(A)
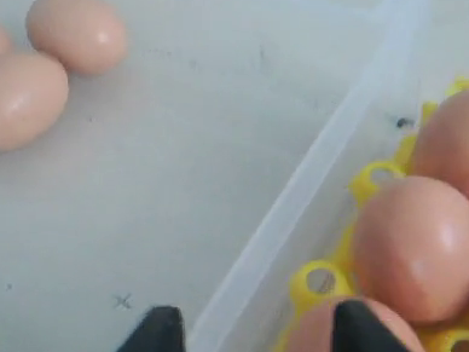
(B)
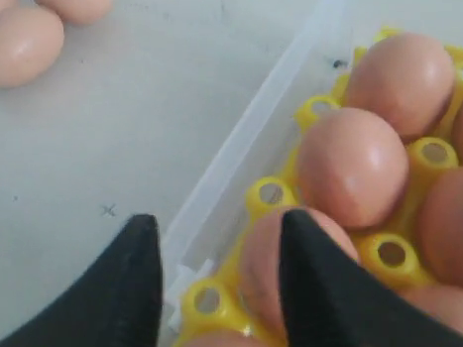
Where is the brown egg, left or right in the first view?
right
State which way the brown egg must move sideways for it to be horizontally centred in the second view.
left
